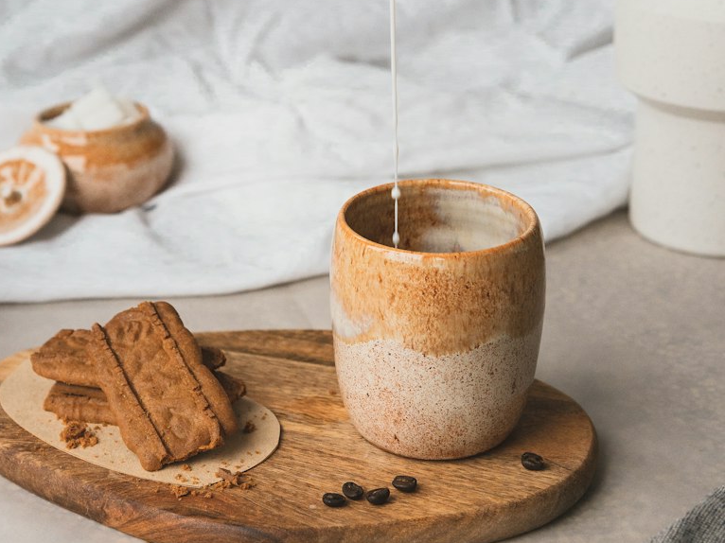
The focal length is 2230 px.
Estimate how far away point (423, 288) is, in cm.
79.2
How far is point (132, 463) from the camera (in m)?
0.823
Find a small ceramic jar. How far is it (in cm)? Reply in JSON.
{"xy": [108, 161], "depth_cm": 113.5}
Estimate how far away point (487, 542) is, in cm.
80.4
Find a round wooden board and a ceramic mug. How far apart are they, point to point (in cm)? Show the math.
Round wooden board: pixel (310, 471), depth ≈ 81.8 cm
Ceramic mug: pixel (436, 315), depth ≈ 79.3 cm
Difference across the image ≈ 7.4 cm
Depth difference = 81.8 − 79.3 = 2.5 cm
Distance = √(difference across the image² + depth difference²) = √(7.4² + 2.5²) = 7.8 cm
